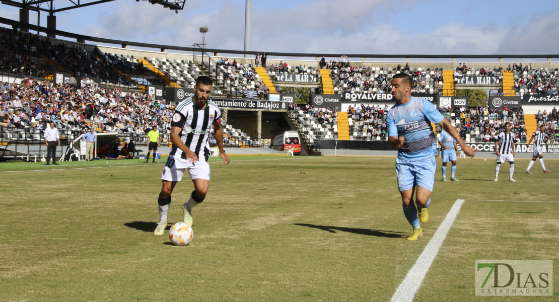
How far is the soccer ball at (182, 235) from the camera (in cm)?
674.6
